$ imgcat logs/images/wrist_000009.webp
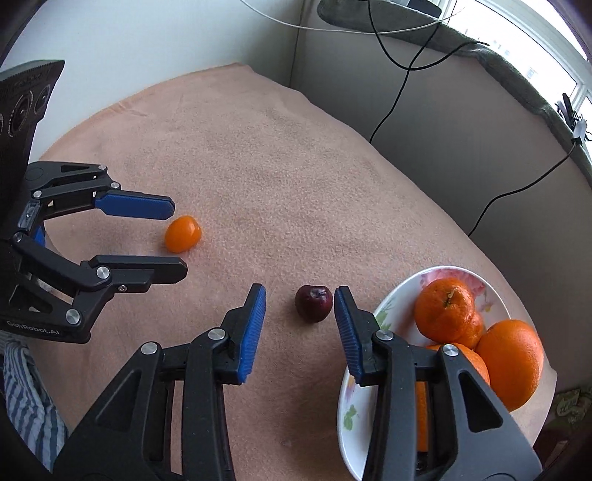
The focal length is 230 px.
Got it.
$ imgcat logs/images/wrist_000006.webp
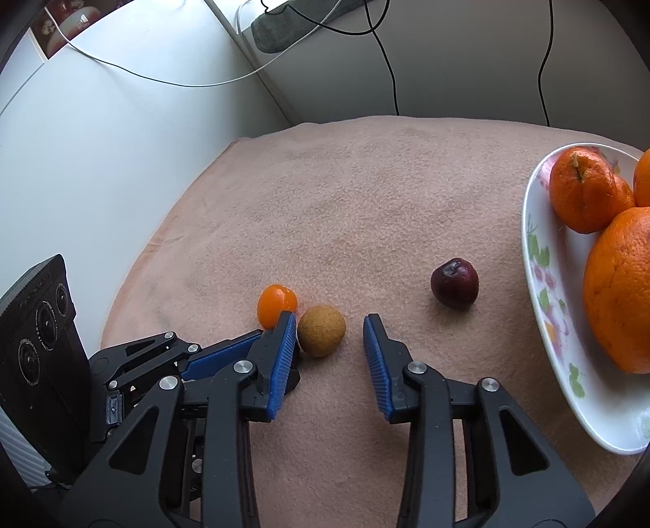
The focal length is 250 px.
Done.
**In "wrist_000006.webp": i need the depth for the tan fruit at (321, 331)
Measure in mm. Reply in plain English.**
The tan fruit at (321, 331) appears at a camera distance of 120 mm.

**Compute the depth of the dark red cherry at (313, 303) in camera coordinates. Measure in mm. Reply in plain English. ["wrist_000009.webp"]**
The distance from the camera to the dark red cherry at (313, 303) is 133 mm.

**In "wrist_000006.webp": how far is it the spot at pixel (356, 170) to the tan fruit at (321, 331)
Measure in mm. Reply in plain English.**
The real-world distance between the spot at pixel (356, 170) and the tan fruit at (321, 331) is approximately 140 mm.

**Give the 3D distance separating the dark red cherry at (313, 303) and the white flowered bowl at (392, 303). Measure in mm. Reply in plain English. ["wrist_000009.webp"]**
Measured point to point, the dark red cherry at (313, 303) and the white flowered bowl at (392, 303) are 48 mm apart.

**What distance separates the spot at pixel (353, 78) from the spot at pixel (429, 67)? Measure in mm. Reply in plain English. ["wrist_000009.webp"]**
Taking depth into account, the spot at pixel (353, 78) and the spot at pixel (429, 67) are 148 mm apart.

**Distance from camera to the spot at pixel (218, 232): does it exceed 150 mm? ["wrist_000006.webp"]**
yes

